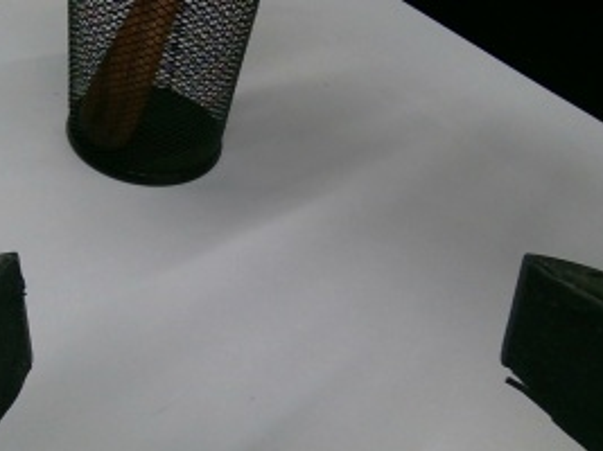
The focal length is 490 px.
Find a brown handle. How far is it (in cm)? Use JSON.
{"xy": [120, 86], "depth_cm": 21.0}
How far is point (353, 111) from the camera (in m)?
0.339
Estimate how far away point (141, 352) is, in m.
0.185
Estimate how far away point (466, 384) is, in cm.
21.1
